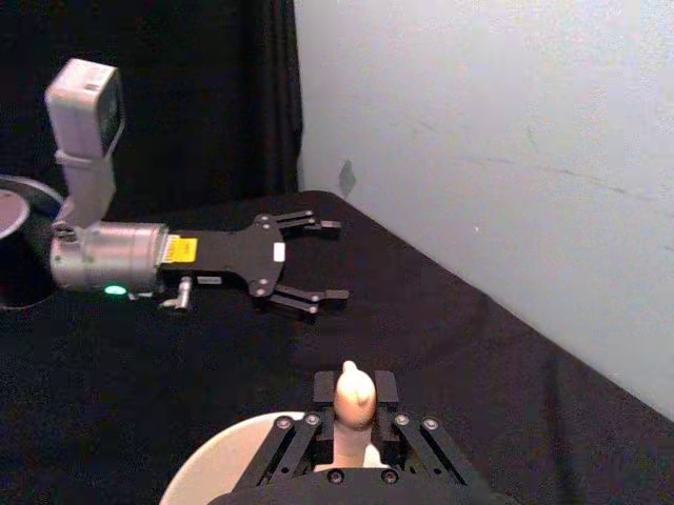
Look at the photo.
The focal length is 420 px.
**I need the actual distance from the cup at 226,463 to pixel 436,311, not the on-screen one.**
30.5cm.

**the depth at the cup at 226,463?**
26.0cm.

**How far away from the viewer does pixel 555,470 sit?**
31.3cm.

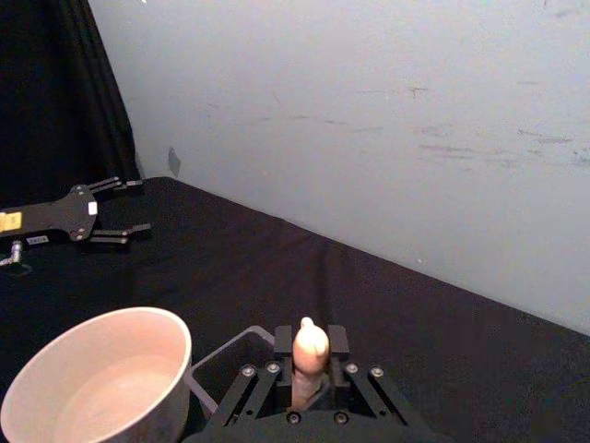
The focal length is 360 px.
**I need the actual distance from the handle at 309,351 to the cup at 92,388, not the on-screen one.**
26.5cm.

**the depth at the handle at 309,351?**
14.6cm.

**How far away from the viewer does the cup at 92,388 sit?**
31.5cm.

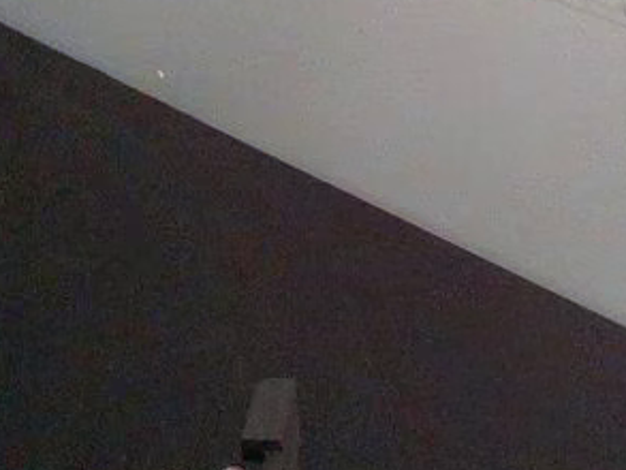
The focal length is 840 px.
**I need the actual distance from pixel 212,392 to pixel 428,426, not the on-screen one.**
8.6cm.

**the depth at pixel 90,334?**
33.1cm.

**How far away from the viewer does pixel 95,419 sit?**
30.3cm.

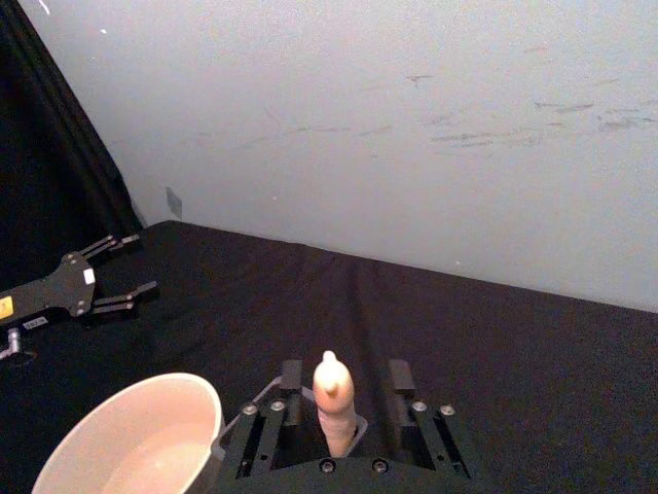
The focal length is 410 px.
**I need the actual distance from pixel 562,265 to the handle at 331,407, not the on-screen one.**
32.6cm.

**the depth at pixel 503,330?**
37.2cm.

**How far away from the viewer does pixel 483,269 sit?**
44.4cm.

